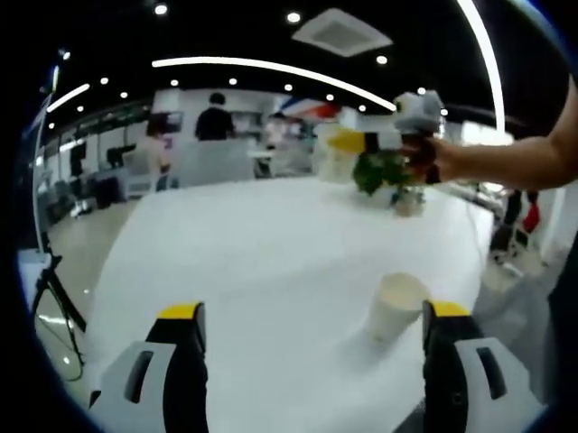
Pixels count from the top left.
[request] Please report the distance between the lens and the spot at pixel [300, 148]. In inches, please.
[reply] Roughly 107.0 in.
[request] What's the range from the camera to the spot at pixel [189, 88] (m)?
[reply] Roughly 3.250 m.
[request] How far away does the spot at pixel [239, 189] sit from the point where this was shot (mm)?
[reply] Roughly 933 mm.
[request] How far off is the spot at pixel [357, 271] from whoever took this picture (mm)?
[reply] Roughly 411 mm.
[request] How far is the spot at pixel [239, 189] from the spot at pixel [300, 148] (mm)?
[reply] Roughly 2025 mm.
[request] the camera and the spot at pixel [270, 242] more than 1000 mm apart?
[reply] No.
